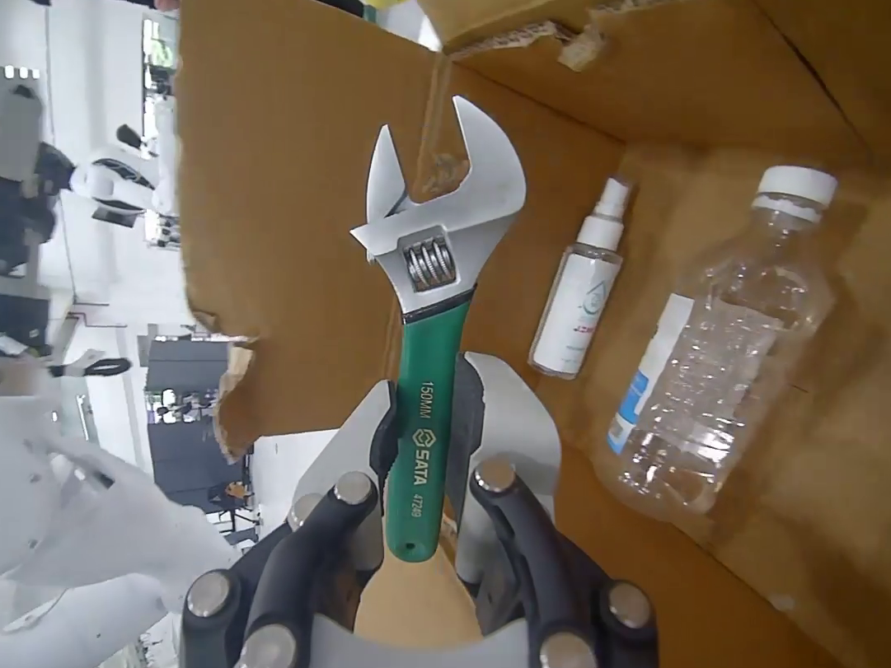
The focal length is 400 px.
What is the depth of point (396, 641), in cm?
18.8
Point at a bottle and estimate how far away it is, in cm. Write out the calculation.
Pixel: (719, 357)
Opposite edges: (637, 506), (823, 171)
Size in pixels = sqrt((823 - 637)^2 + (506 - 171)^2) = 383 px
True size ≈ 18.1 cm
Depth = focal length * true size / size in pixels = 400 * 18.1 / 383 = 18.9 cm
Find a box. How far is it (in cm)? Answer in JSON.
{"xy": [783, 610], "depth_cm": 19.7}
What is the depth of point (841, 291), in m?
0.169
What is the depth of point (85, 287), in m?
4.728
